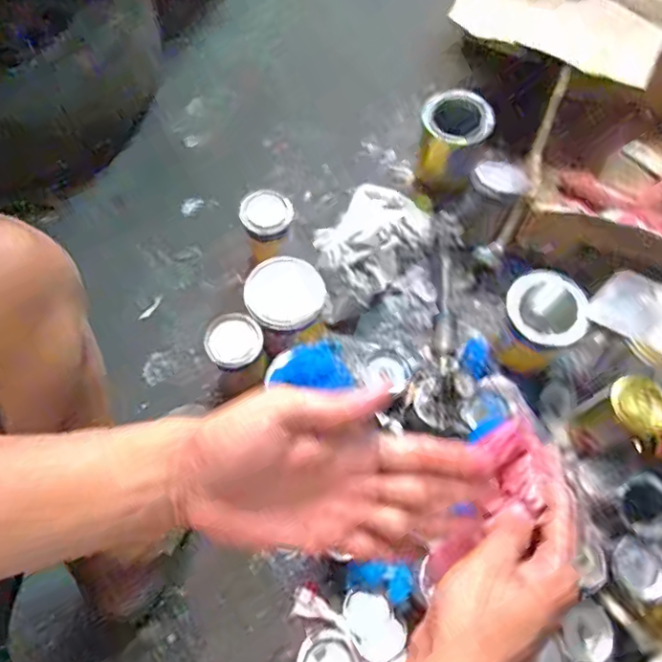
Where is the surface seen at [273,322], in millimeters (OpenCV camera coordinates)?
(-77, -11, 794)

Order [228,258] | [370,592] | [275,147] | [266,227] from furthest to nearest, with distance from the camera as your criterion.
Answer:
[275,147], [228,258], [266,227], [370,592]

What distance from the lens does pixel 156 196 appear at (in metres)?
1.00

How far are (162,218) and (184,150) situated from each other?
5.59 inches

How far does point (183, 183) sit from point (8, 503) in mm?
778

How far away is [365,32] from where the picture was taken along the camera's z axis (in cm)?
121.2

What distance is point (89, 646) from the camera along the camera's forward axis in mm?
716

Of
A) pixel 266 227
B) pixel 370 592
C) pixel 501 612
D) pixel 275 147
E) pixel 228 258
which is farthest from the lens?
pixel 275 147

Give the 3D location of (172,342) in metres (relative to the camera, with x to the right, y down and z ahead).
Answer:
(-0.241, 0.018, 0.906)

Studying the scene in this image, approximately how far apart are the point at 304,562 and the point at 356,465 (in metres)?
0.49

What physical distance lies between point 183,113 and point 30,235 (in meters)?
0.70

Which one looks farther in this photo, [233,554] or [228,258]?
[228,258]

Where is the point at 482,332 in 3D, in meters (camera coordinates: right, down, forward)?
(0.231, 0.002, 0.908)

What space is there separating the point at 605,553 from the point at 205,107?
93.1 cm

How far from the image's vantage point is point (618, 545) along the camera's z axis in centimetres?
72.8

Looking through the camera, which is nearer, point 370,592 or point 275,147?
point 370,592

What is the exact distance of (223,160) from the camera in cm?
103.5

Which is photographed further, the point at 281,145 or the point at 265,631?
the point at 281,145

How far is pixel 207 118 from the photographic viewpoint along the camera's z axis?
41.66 inches

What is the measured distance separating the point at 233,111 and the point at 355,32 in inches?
13.16

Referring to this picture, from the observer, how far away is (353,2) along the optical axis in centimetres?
121.4

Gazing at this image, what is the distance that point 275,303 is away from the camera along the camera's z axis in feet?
2.59

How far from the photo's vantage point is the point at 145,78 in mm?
1013
